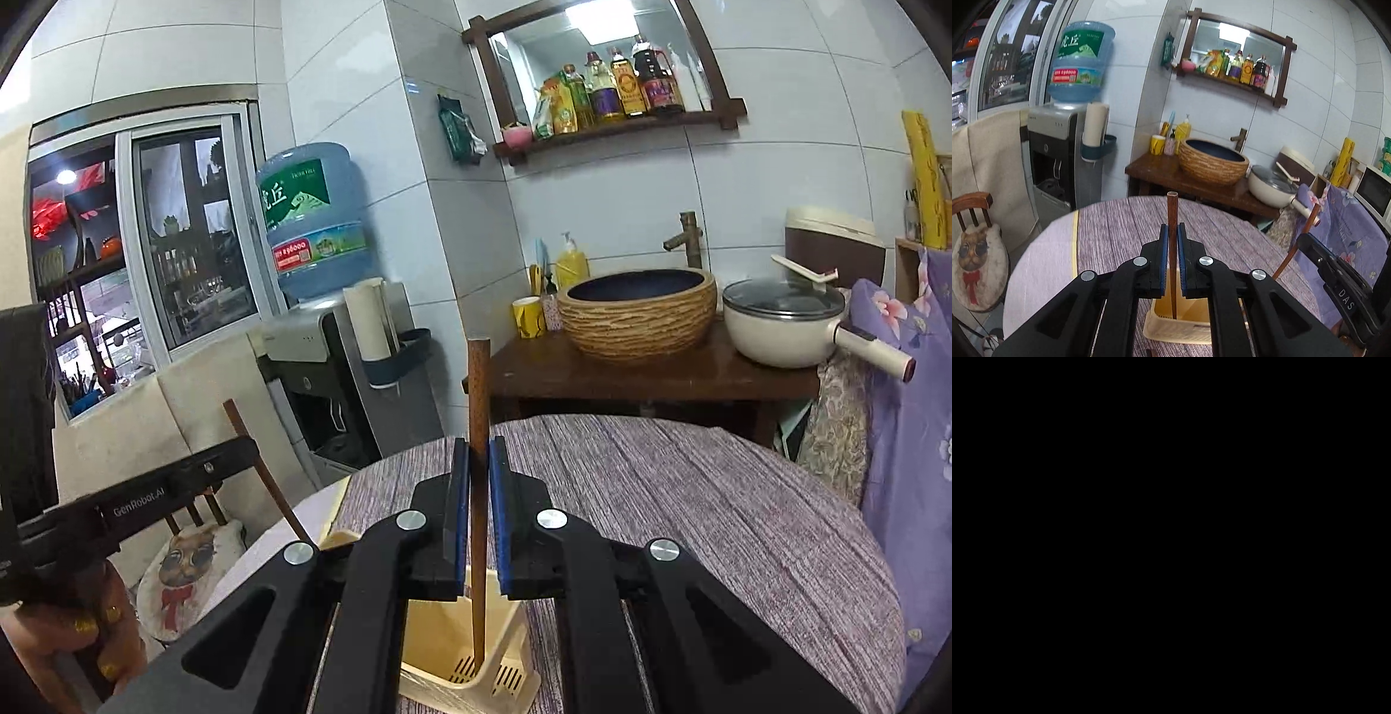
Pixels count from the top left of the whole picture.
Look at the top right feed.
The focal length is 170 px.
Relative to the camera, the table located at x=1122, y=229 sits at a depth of 42.3 centimetres.
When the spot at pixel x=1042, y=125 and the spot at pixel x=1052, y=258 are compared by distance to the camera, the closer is the spot at pixel x=1052, y=258.
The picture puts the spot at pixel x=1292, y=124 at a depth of 91.2 centimetres.
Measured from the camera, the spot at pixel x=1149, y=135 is 99.1 centimetres away.
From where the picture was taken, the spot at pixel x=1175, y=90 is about 102.4 centimetres away.
